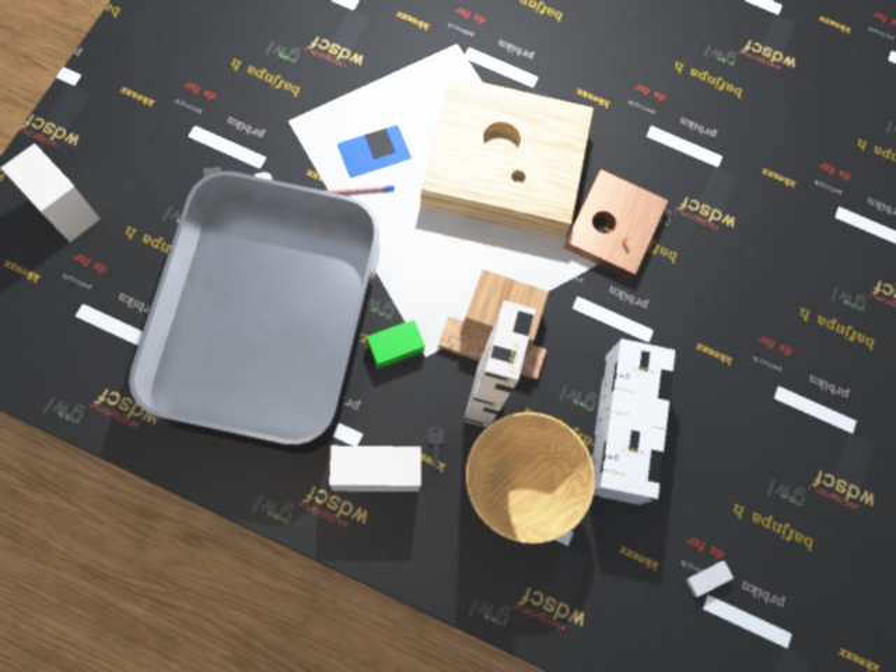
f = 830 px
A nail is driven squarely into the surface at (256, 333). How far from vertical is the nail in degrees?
0°
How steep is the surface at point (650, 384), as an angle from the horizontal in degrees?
0°
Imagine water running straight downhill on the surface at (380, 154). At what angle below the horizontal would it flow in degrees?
0°
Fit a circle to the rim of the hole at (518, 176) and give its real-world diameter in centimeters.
1.9 centimetres
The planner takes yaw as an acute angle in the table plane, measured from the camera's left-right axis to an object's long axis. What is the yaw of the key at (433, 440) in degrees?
89°
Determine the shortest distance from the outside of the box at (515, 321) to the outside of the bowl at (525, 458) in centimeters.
0.5 centimetres
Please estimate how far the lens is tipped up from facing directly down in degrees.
17°
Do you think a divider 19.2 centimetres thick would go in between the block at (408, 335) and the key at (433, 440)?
no
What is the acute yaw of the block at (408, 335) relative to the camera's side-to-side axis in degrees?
22°
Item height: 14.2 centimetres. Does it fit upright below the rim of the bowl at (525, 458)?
no
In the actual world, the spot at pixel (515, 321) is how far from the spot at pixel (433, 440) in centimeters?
25.8 centimetres
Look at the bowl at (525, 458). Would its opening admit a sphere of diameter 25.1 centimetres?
no
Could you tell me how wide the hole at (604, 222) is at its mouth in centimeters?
3.2 centimetres
